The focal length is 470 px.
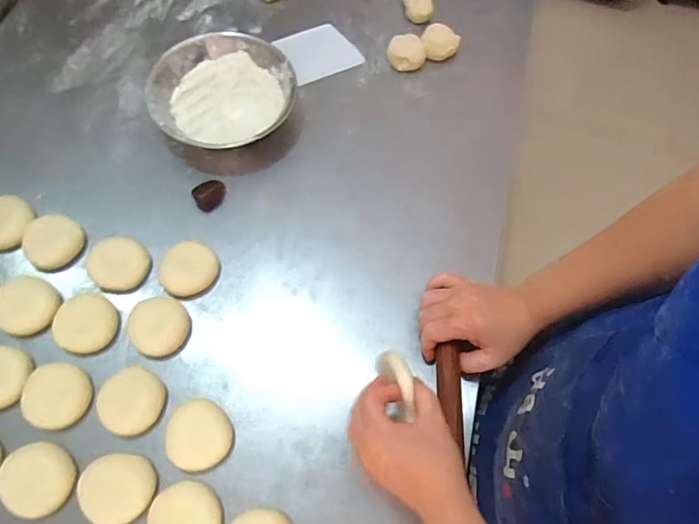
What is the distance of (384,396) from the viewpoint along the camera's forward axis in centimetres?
44.4

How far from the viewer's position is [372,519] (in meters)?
0.489

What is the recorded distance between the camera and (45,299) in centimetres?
54.5

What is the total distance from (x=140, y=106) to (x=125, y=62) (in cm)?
9.0

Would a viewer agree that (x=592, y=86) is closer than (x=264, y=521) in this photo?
No

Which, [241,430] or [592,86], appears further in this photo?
[592,86]

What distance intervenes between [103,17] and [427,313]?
0.676 meters

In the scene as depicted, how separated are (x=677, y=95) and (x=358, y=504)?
208.9cm

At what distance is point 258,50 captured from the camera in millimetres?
660

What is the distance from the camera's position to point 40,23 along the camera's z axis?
2.365ft

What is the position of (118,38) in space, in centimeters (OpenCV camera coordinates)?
(-35.1, -33.9, 71.4)

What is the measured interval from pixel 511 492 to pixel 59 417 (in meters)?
0.457

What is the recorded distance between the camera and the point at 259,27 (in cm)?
74.1

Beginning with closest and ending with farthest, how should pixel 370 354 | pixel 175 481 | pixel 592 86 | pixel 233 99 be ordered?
1. pixel 175 481
2. pixel 370 354
3. pixel 233 99
4. pixel 592 86

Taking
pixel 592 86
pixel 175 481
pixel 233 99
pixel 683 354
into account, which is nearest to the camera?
pixel 683 354

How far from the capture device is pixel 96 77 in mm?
682

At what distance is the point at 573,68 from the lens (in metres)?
1.869

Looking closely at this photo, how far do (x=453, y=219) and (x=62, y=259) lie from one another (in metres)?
0.499

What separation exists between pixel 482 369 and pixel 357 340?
0.146 meters

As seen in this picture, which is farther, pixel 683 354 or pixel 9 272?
pixel 9 272

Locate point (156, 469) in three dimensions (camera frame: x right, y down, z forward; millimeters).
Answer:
(-197, 212, 480)

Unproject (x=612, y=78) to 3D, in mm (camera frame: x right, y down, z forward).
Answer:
(1060, -740, 1892)

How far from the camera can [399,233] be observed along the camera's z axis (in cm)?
62.6
